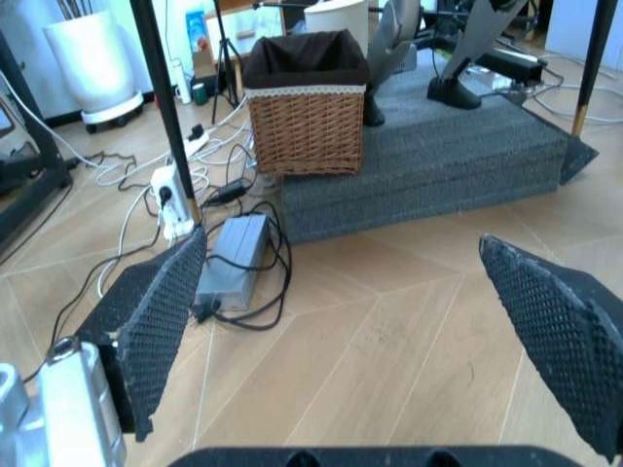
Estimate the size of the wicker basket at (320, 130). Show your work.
Real span ≈ 28.7 cm
Opposite edges: (254, 132), (361, 129)
Span in pixels = √((361 - 254)² + (132 - 129)²) = 107 px
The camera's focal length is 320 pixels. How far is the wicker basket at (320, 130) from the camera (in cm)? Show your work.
Distance = focal length · real span / span in pixels = 320 · 28.7 / 107 = 85.8 cm
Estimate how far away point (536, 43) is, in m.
1.810
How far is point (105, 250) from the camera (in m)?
1.073
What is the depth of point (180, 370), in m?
0.693
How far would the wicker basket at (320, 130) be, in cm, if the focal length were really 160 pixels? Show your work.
Distance = focal length · real span / span in pixels = 160 · 28.7 / 107 = 42.9 cm
